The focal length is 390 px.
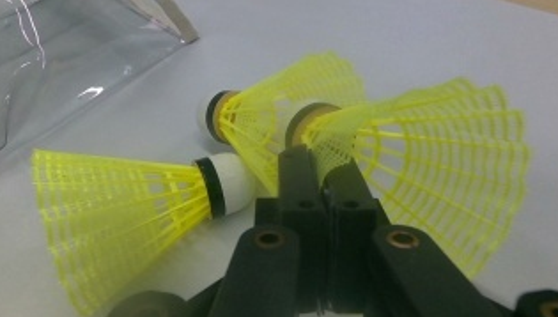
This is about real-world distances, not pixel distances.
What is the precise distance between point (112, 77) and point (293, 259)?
0.766 feet

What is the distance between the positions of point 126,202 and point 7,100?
190mm

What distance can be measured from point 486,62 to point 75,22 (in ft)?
1.010

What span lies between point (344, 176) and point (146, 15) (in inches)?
10.36

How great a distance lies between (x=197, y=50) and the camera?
0.860 ft

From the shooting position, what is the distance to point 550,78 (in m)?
0.195

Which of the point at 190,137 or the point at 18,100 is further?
the point at 18,100

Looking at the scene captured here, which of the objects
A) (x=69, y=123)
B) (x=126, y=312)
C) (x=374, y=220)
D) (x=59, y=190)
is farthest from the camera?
(x=69, y=123)

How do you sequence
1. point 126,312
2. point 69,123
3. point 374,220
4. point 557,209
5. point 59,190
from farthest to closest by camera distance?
1. point 69,123
2. point 557,209
3. point 59,190
4. point 374,220
5. point 126,312

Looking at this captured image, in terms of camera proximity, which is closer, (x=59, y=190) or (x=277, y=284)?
(x=277, y=284)

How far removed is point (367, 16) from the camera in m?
0.255

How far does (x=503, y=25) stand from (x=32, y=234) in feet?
0.921

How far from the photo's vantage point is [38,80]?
26.9 centimetres

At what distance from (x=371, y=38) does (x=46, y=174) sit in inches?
7.59

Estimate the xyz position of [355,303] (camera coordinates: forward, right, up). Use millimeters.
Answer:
(82, 16, -31)

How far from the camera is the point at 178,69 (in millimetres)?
252

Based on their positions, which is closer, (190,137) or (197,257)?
(197,257)

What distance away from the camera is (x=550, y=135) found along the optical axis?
0.173 meters

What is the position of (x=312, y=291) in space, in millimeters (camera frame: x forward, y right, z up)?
(83, 7, -28)

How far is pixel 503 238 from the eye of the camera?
0.136 metres

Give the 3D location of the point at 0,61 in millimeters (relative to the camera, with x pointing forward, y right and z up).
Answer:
(295, -216, 76)

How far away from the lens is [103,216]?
12.8 centimetres

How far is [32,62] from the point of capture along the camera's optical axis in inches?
11.22
